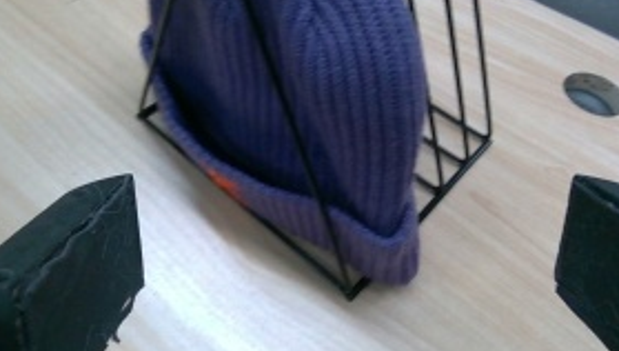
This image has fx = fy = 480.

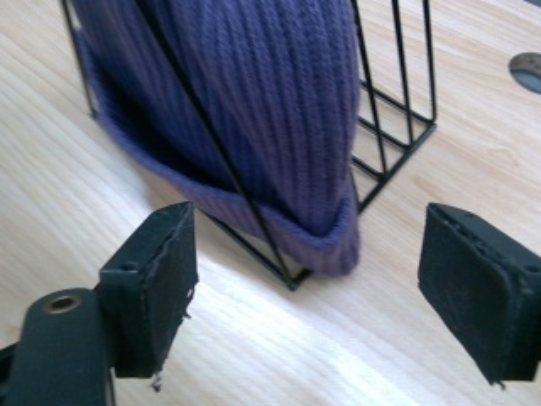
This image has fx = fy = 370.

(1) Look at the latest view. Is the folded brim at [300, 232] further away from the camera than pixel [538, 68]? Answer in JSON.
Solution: {"result": false}
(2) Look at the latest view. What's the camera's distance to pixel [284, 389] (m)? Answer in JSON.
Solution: {"result_m": 0.183}
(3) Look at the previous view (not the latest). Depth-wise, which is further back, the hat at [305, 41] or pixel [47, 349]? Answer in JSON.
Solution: {"result": "hat at [305, 41]"}
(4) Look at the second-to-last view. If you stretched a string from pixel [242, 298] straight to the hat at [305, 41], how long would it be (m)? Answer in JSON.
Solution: {"result_m": 0.147}
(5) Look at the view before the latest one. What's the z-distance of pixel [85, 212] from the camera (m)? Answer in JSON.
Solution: {"result_m": 0.075}
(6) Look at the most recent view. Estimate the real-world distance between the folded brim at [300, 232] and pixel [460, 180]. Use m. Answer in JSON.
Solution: {"result_m": 0.142}
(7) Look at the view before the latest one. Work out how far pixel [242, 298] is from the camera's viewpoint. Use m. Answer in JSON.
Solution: {"result_m": 0.263}
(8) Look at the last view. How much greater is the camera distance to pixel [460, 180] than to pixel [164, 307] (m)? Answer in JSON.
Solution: {"result_m": 0.162}
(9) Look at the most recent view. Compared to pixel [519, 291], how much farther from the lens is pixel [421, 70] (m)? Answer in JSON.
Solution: {"result_m": 0.228}
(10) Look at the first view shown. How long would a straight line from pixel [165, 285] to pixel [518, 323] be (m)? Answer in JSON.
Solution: {"result_m": 0.194}
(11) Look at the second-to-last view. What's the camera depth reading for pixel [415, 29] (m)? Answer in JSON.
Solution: {"result_m": 0.179}
